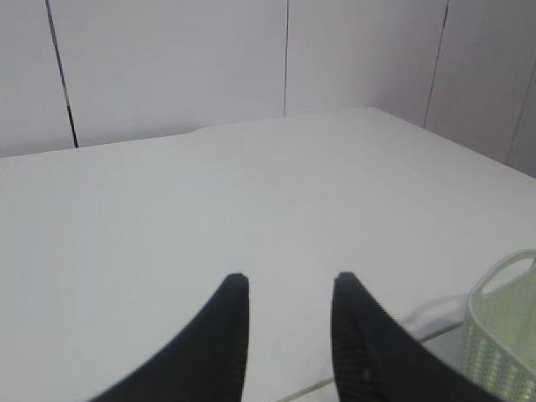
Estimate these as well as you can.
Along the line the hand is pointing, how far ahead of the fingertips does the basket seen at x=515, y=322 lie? 19.0cm or so.
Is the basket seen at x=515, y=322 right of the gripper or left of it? Right, as far as I can tell.
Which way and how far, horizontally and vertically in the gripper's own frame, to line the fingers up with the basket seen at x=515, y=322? Shift 18.3cm to the right and 15.4cm down.
